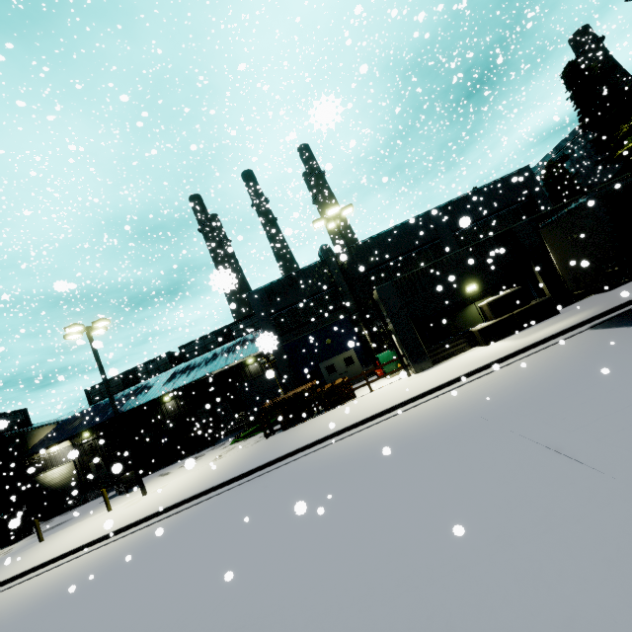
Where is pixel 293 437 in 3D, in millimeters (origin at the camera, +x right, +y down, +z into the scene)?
(-1014, 5566, 14422)

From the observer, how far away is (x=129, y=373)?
119 ft

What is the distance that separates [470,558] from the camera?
3.96m

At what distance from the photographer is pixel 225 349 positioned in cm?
3178

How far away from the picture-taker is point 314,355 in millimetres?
25016

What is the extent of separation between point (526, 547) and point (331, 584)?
270 cm

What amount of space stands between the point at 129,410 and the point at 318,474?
23724mm

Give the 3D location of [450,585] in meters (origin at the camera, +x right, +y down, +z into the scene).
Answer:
(1.59, 3.17, 3.72)

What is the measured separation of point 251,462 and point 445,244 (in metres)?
21.2

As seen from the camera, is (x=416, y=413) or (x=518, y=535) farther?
(x=416, y=413)

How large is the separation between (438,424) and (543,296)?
39.9ft

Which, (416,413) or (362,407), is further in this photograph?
(362,407)

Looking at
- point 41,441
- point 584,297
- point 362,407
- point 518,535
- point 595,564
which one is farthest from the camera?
point 41,441

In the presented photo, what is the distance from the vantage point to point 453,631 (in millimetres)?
3188

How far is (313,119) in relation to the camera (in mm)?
1437

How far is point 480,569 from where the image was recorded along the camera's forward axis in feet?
12.3

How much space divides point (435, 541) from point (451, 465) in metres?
2.18

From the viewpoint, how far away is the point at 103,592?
7824 millimetres

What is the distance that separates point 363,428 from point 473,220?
21.1 m

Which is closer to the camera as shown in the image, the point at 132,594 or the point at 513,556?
the point at 513,556

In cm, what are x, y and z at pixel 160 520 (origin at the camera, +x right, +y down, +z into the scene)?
(-582, 766, 1182)

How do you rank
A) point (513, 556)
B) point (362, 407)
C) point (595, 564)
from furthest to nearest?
point (362, 407), point (513, 556), point (595, 564)

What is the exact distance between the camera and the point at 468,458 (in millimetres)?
6383
